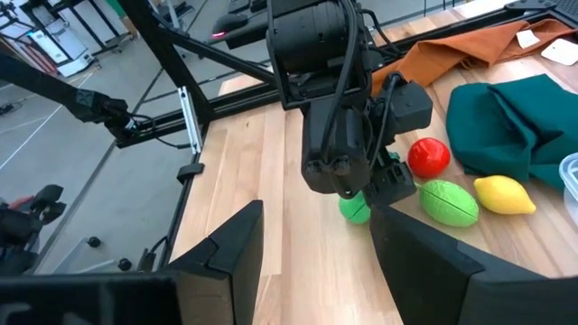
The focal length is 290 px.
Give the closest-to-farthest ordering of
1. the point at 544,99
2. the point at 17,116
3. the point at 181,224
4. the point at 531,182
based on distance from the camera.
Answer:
the point at 531,182
the point at 544,99
the point at 181,224
the point at 17,116

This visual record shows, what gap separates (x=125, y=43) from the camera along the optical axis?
5.12 metres

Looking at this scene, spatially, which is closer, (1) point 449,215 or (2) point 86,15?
(1) point 449,215

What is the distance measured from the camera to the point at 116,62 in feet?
14.89

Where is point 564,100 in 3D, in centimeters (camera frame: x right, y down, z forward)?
(37.3, -8.7, 38.9)

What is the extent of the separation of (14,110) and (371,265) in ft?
20.22

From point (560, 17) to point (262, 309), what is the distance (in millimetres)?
704

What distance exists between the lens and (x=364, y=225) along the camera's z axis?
403 mm

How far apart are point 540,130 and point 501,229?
134mm

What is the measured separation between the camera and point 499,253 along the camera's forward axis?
0.33 metres

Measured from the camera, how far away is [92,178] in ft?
7.92

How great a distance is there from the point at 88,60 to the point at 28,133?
5.279 feet

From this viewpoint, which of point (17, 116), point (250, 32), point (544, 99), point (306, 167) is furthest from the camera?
point (17, 116)

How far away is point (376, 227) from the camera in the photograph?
0.338 ft

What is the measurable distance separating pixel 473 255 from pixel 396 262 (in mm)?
24

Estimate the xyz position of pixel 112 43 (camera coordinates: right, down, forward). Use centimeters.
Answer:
(-291.0, -203.8, 486.5)

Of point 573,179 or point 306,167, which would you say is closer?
point 306,167

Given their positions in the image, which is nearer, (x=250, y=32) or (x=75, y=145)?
(x=250, y=32)

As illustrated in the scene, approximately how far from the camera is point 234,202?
1.694 ft

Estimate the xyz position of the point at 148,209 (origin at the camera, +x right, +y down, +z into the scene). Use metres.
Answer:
(-0.905, 0.295, 1.921)

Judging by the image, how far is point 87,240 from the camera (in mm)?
1843

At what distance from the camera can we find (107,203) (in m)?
2.12

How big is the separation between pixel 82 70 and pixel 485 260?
6075 millimetres
